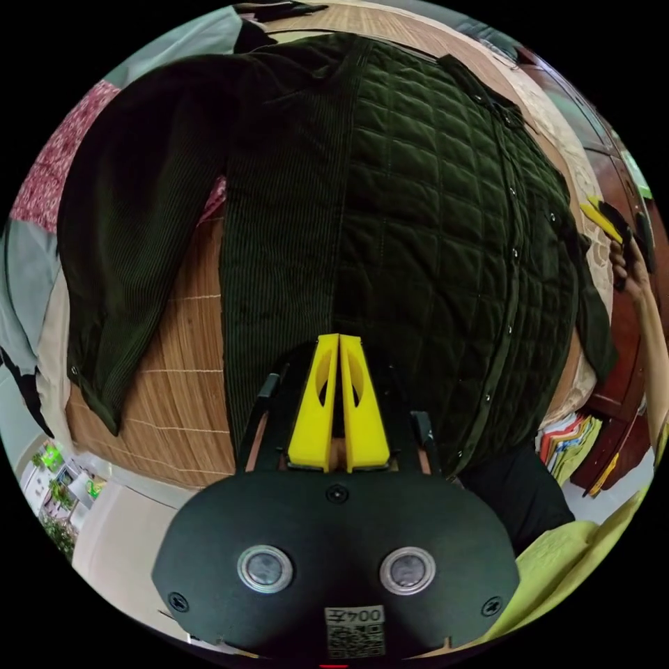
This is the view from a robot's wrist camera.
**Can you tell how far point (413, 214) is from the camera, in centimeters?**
11.8 centimeters.

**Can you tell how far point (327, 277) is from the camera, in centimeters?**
12.2 centimeters.

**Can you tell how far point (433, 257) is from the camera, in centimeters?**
12.7 centimeters.

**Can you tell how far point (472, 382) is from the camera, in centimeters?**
16.1 centimeters.

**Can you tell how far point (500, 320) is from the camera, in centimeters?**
14.8 centimeters.

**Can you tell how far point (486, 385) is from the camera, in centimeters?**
16.5 centimeters.

